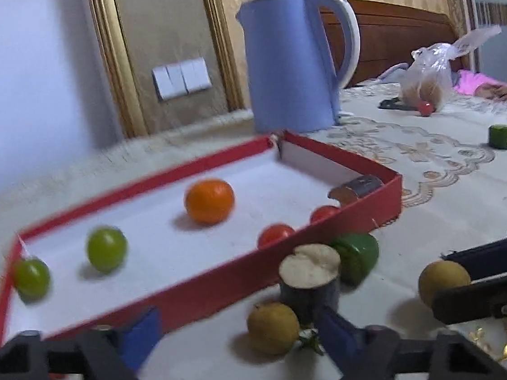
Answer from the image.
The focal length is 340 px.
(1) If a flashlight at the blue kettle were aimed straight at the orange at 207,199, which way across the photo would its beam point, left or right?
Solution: Left.
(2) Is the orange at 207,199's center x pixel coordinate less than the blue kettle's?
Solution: Yes.
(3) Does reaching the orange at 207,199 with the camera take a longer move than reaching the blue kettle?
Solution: No.
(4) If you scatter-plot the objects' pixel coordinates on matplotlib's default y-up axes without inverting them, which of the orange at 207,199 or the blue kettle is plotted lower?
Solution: The blue kettle.
